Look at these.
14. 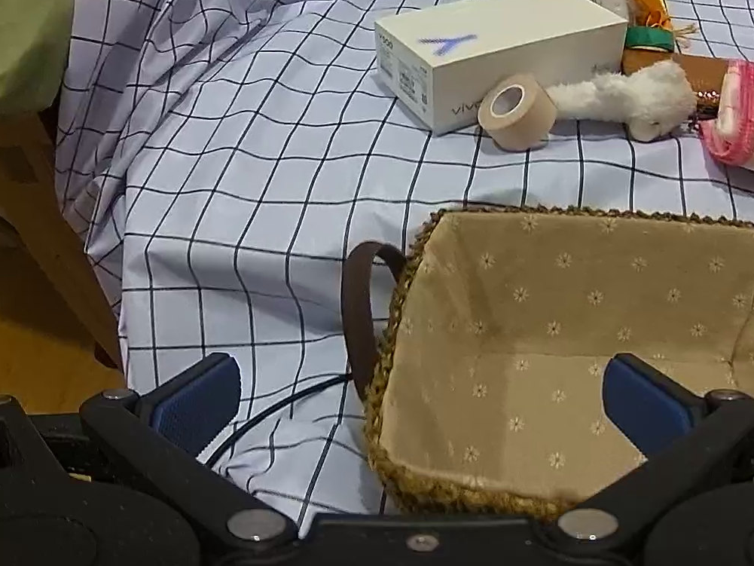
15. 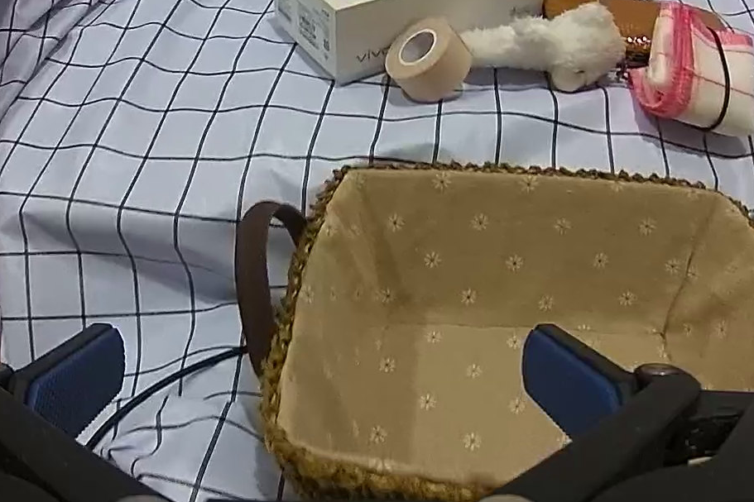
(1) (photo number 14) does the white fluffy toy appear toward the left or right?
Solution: Right.
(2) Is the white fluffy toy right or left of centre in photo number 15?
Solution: Right.
